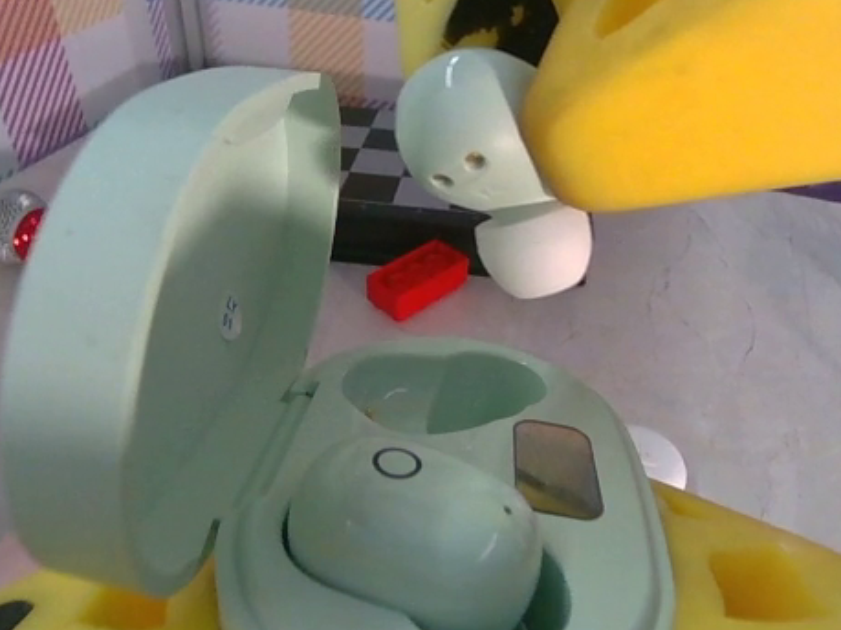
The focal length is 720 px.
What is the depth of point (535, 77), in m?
0.07
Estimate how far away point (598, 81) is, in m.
0.06
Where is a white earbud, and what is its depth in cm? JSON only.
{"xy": [398, 524], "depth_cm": 5.5}
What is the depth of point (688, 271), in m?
0.52
